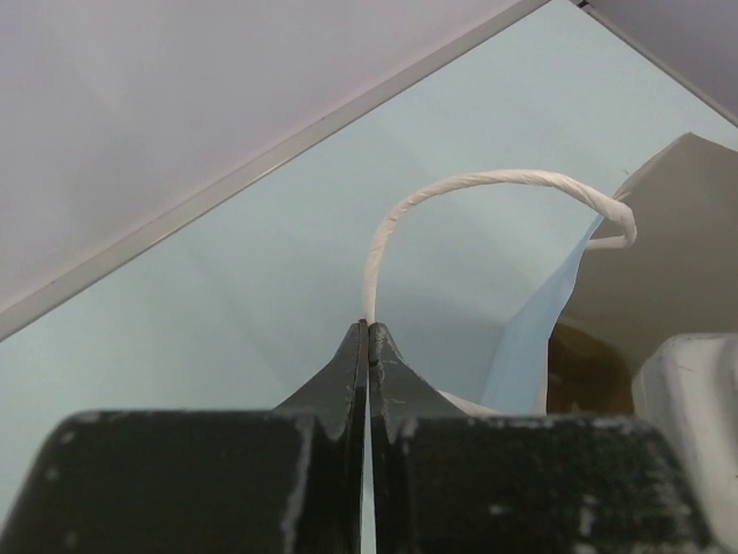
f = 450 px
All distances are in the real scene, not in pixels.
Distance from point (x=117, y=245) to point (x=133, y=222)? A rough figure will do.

about 1 inch

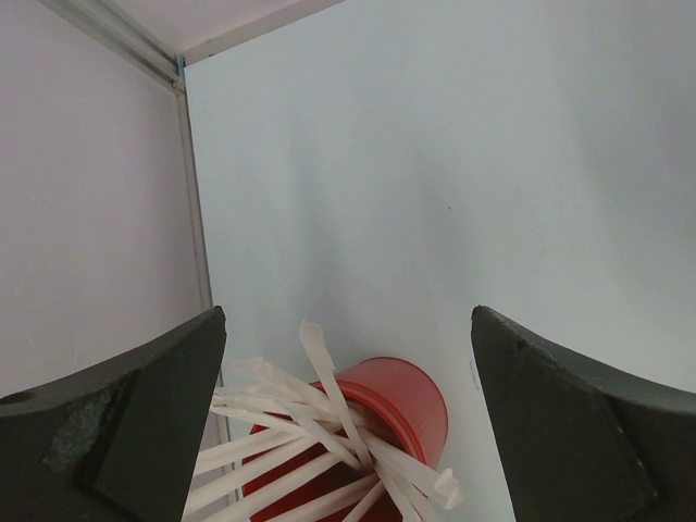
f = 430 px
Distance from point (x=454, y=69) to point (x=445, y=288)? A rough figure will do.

about 8 inches

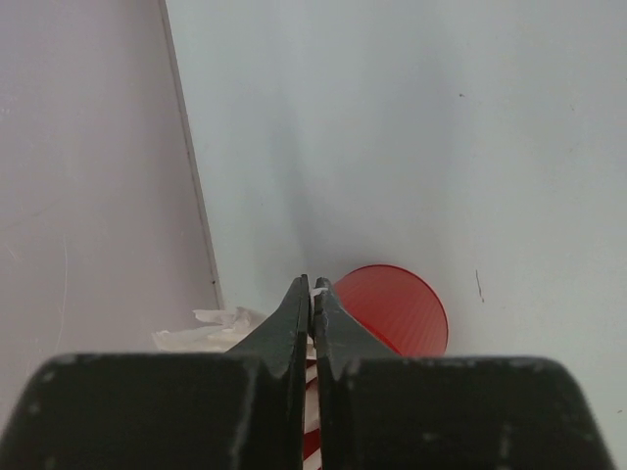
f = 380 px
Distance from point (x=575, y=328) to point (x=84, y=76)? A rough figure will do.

about 18 inches

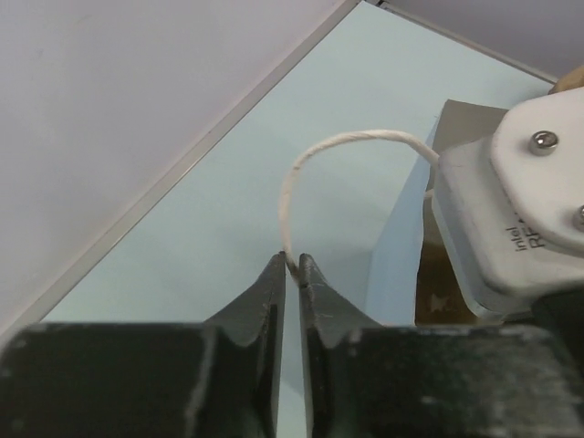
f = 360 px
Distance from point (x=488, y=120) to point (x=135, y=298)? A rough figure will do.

about 16 inches

